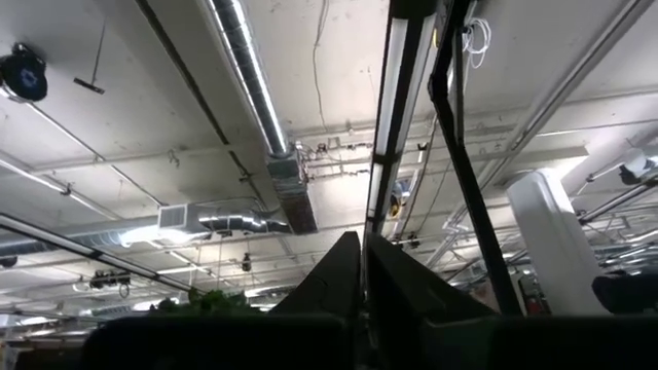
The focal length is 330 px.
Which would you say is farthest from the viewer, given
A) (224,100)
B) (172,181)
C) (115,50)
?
(172,181)

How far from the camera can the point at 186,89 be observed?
1992mm

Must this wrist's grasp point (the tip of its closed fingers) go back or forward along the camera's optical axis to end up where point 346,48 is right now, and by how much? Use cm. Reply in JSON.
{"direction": "forward", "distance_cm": 175.1}

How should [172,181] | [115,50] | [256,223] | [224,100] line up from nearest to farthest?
1. [115,50]
2. [224,100]
3. [172,181]
4. [256,223]

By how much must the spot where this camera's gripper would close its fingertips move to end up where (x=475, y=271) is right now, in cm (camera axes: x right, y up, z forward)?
(214.1, -123.4, 485.7)

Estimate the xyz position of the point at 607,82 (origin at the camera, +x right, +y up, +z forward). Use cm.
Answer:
(200.4, 76.8, 239.7)

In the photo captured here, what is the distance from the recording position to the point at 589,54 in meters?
2.017

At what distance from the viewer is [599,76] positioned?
7.698 feet

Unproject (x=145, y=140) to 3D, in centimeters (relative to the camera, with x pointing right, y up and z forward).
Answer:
(-131.6, 33.9, 233.5)

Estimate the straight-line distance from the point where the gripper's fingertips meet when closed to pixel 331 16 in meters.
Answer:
1.814

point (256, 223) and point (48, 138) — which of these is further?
point (256, 223)

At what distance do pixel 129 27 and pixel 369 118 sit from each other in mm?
1496

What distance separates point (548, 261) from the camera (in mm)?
3117

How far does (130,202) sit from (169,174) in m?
0.621

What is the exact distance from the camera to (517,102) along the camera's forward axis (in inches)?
95.33

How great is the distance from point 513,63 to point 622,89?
1067 mm

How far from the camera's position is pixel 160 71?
186.7 cm

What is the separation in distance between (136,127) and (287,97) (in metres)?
1.056

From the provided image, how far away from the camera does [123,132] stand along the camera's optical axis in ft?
7.377

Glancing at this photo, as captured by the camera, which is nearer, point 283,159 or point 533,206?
point 283,159

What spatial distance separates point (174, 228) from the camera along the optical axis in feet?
10.484

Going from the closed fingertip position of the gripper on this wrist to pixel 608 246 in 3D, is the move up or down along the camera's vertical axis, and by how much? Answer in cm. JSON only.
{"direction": "down", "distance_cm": 77.4}

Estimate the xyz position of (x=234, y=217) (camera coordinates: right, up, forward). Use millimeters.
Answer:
(-973, -293, 3340)

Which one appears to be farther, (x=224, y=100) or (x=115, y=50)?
(x=224, y=100)

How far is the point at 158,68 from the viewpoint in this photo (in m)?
1.846

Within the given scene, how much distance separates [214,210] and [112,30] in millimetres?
1964

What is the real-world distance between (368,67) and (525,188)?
2.343 metres
